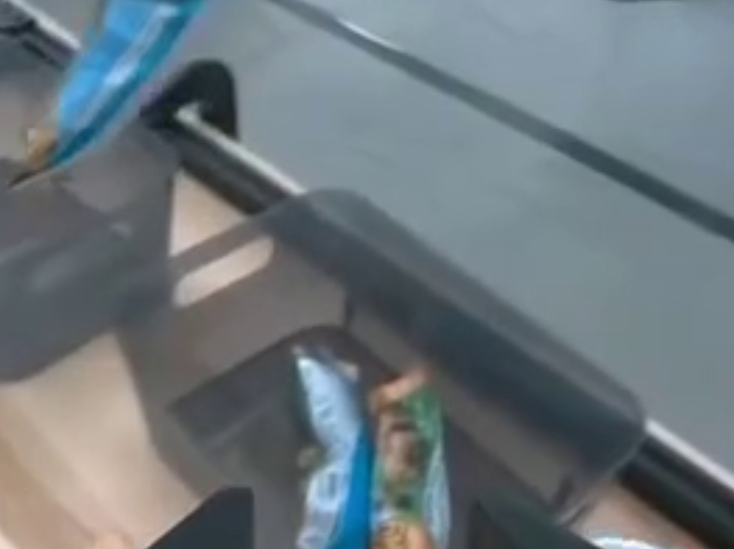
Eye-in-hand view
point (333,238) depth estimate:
0.45 m
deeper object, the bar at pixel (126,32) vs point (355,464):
point (355,464)
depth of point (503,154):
2.15 m
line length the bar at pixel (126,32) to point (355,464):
0.20 m
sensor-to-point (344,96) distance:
2.32 m
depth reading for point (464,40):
2.56 m
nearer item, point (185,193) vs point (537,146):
point (185,193)
